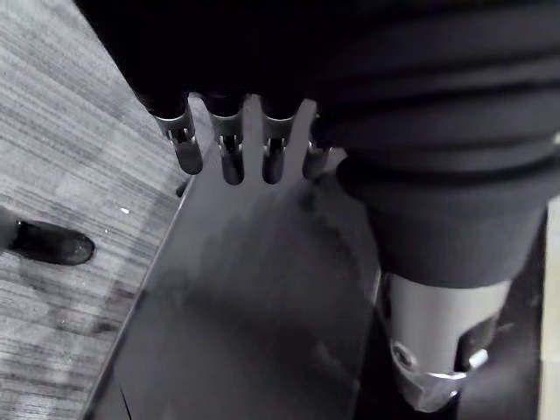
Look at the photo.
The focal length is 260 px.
Depth estimate for point (421,398), please. Give it in cm. Answer: about 7.7 cm
distance from camera to the floor at (71,131) in cm? Answer: about 50.2 cm
Based on this photo, what's the distance between point (421,398) and the floor at (71,131) in cm? Answer: about 65.5 cm
How far does point (321,248) lie from the point of view of this shot in cm? Answer: about 15.1 cm
closer one? point (262,378) / point (539,367) Answer: point (539,367)
Which of point (49,321) and point (224,386) is at the greater distance from the camera? Answer: point (49,321)
Straight-line distance, point (224,386) to point (87,304) in cm? Answer: about 49.3 cm
